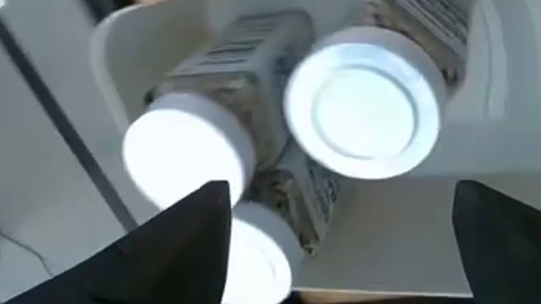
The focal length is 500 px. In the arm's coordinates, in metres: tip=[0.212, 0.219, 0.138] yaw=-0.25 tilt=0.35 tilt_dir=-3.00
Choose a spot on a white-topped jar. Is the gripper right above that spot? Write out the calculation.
White-topped jar: pixel (377, 79)
Spot straight below the gripper: (383, 121)
Error right in the image ≈ -0.003 m
Error up in the image ≈ 0.012 m
Image right, in the arm's axes = (cos(yaw), sin(yaw)) = (cos(-0.25), sin(-0.25)) = (0.969, -0.247)
Image up, in the arm's axes = (-sin(yaw), cos(yaw)) = (0.247, 0.969)
Move = error right · image right + error up · image up = -0.003 · (0.969, -0.247) + 0.012 · (0.247, 0.969) = (0.000, 0.012) m
New position = tip + move = (0.212, 0.219) + (0.000, 0.012) = (0.212, 0.231) m
Length of the move = √(0.000² + 0.012²) = 0.012 m
Lined up (within 0.02 m)? 0.012 < 0.02, so yes
